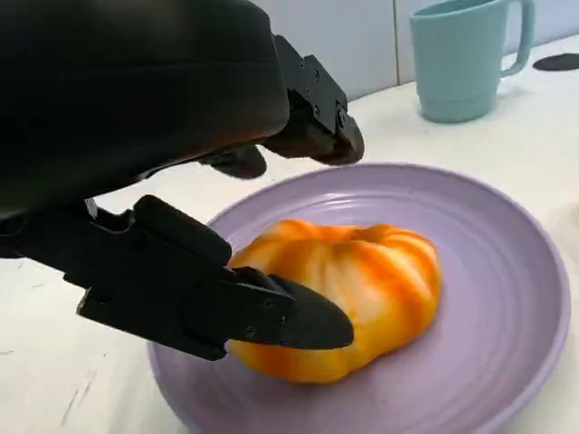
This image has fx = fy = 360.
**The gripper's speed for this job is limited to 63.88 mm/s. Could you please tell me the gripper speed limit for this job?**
63.88 mm/s

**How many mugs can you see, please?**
There is one mug in view.

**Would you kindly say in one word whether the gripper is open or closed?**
Open

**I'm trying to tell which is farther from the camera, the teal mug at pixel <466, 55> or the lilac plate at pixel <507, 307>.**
The teal mug

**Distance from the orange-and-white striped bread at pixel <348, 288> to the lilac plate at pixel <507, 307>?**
7.4 centimetres

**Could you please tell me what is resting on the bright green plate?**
The plate is lilac; an orange-and-white bread-like item.

